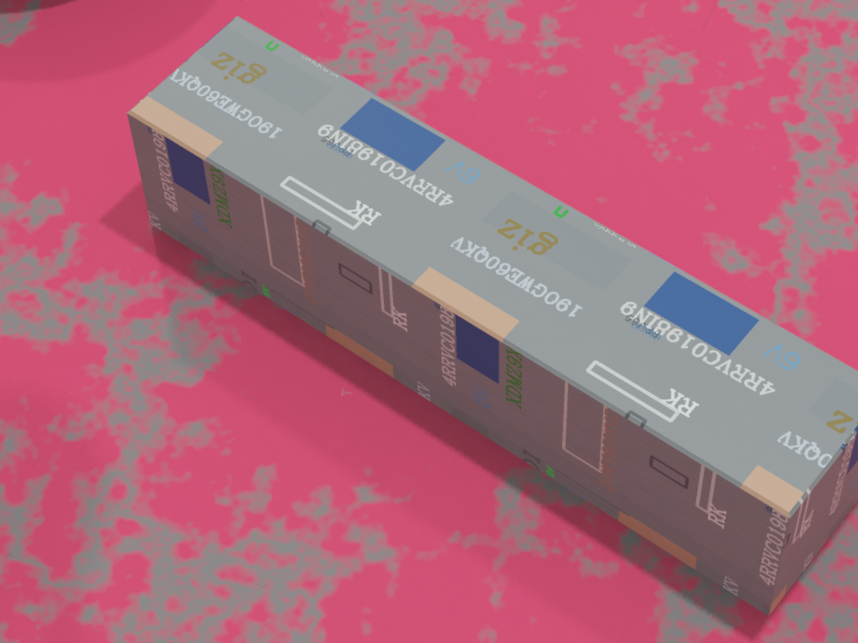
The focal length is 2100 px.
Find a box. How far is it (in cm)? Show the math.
Pixel: (507, 309)
Edge pixels: (163, 81), (846, 514)
Span in the image = sqrt((846 - 163)**2 + (514 - 81)**2) = 809 px
Real span ~ 20.4 cm
Depth = focal length * real span / span in the image = 2100 * 20.4 / 809 = 53.0 cm
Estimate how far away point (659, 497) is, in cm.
49.4
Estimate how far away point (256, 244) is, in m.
0.540
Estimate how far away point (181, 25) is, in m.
0.619
